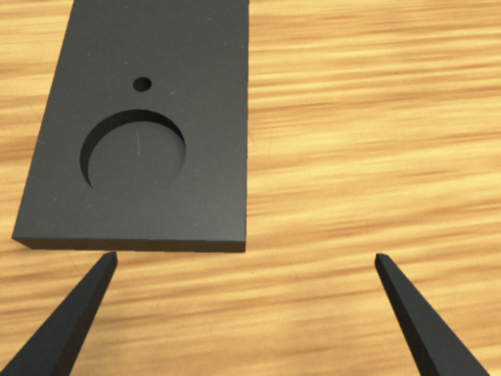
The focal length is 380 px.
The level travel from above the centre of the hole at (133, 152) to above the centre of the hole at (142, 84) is 34 mm.
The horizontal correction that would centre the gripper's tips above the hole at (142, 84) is 94 mm.
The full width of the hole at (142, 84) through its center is 8 mm.
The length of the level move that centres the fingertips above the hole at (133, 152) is 66 mm.
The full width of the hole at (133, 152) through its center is 42 mm.
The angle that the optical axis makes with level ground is 67 deg.
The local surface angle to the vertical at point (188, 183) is 90 deg.
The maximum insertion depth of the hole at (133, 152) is 9 mm.
